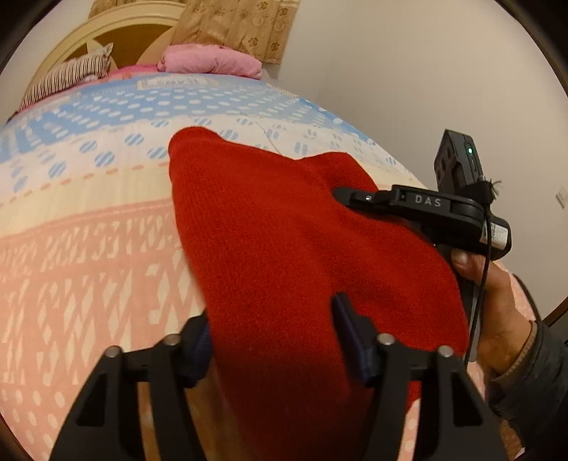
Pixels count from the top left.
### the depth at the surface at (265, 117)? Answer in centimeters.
The camera is 40.3 centimeters from the surface at (265, 117).

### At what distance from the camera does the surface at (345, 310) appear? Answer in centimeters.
Maybe 9.6 centimeters.

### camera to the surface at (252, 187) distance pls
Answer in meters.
About 0.151 meters from the camera.

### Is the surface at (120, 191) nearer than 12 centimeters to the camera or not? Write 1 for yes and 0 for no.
0

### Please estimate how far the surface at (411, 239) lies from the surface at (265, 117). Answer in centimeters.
Around 38.4 centimeters.

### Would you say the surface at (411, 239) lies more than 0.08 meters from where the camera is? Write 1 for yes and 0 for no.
1

